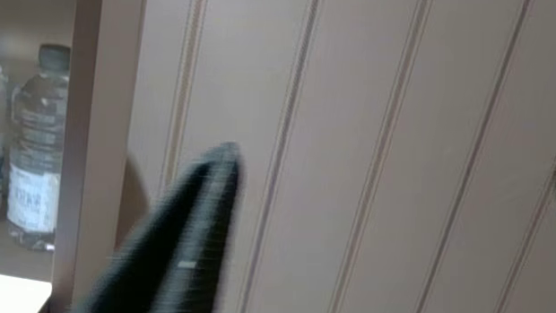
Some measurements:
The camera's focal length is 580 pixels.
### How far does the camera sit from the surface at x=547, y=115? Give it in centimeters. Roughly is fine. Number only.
62

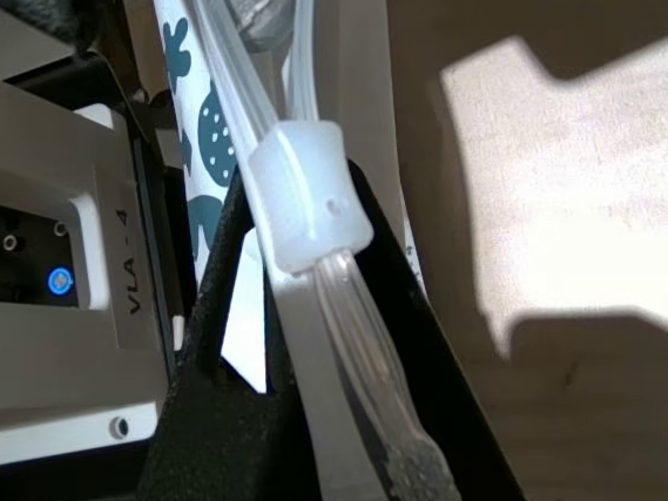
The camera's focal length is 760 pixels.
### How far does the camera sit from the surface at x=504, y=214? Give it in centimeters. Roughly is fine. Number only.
27

